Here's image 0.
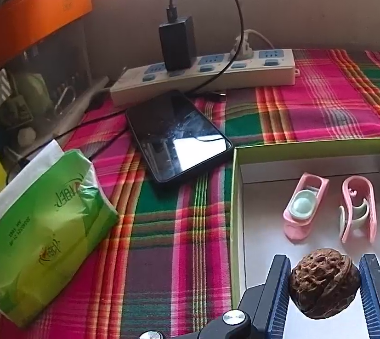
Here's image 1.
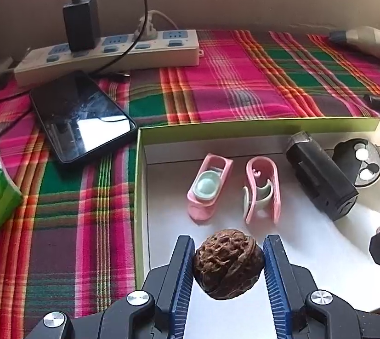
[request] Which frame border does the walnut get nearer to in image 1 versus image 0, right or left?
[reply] Left.
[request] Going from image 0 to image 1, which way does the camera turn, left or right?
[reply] Right.
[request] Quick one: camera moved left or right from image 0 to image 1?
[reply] Right.
